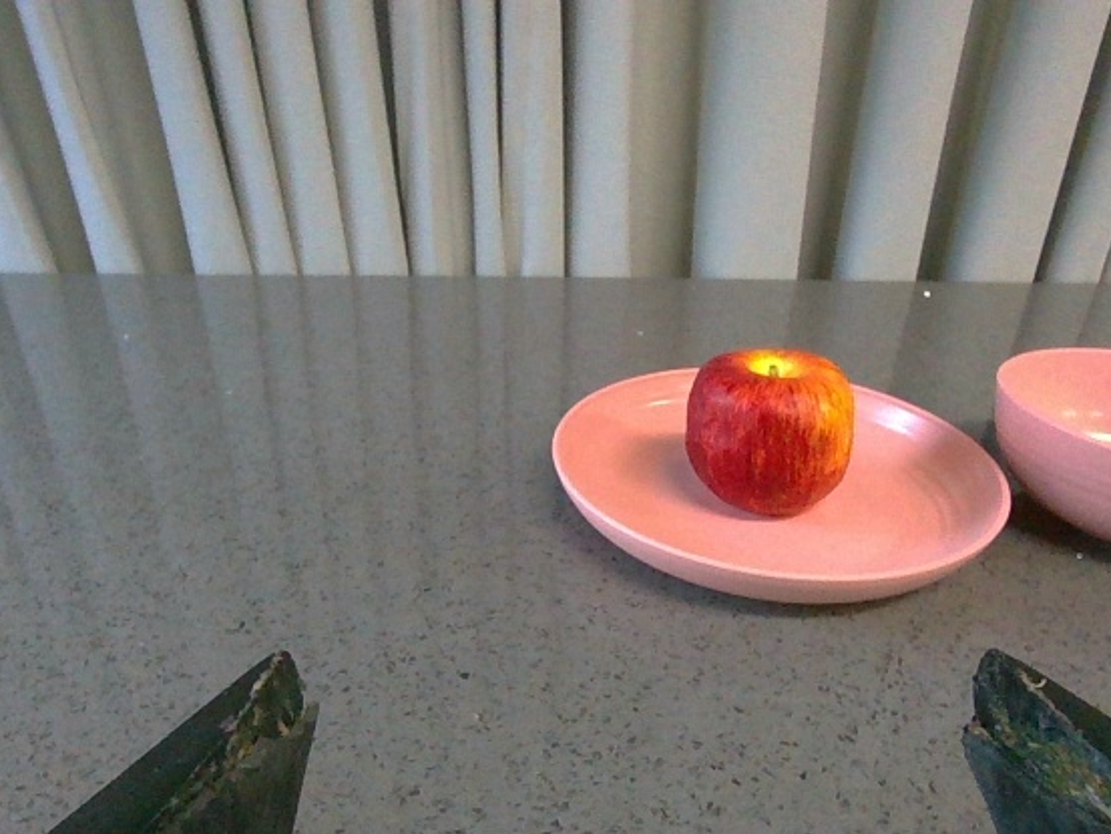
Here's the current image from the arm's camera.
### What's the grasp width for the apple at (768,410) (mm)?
It's about 67 millimeters across.

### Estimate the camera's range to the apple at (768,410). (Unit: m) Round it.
Depth: 0.31 meters.

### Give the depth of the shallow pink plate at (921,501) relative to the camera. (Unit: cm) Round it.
That's 36 centimeters.

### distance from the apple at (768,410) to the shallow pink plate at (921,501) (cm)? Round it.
That's roughly 10 centimeters.

